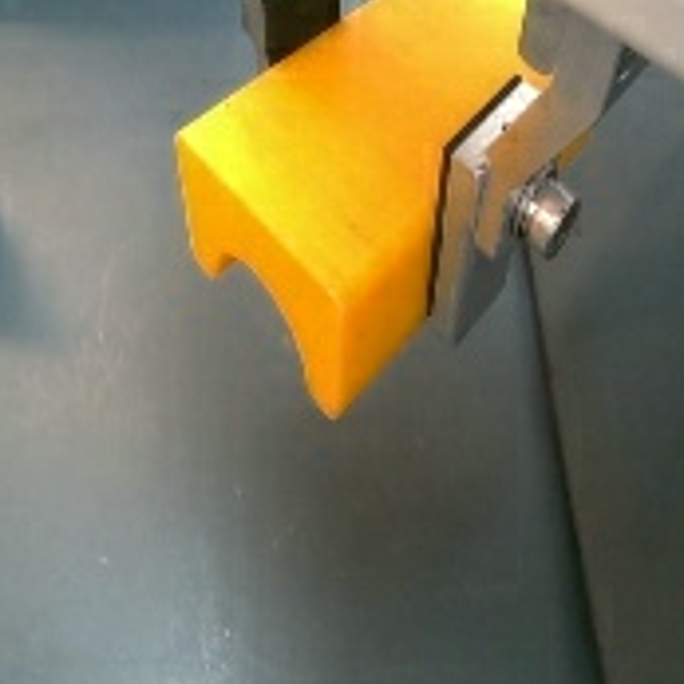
Input: Report the depth value at the spot at x=112, y=302. In inches, please. Reply in plain English.
Output: Maybe 8.6 in.
Input: Which one is deeper in the image, the spot at x=258, y=626 or the spot at x=492, y=49? Reply in plain English.
Output: The farther one is the spot at x=258, y=626.
Input: The spot at x=508, y=452 and the spot at x=666, y=598: which is further from the camera? Reply in plain English.
Output: The spot at x=508, y=452 is more distant.
Input: If you measured straight from the spot at x=168, y=464 to the spot at x=258, y=626 with a ruler, what would you get (inches)? Reply in plain English.
Output: approx 1.9 in
Input: What's the distance from my viewpoint to the spot at x=168, y=464 (inches)? Reply in plain English.
Output: Its depth is about 7.6 in.
Input: How far off is the spot at x=492, y=49 from the spot at x=666, y=598 (inches)? Reply in plain English.
Output: Close to 4.4 in.
Input: Find the real distance, not the image one, between the spot at x=112, y=302 and the spot at x=65, y=342. In inches, please. Reply in plain English.
Output: They're about 0.7 in apart.
Input: Camera distance of the spot at x=65, y=342 (inches)? Reply in plain English.
Output: The spot at x=65, y=342 sits about 8.3 in away.
